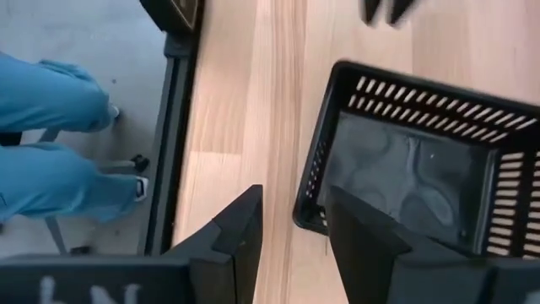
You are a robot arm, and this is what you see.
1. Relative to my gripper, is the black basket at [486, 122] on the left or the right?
Right.
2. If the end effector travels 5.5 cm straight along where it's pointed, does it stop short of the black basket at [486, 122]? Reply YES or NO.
YES.
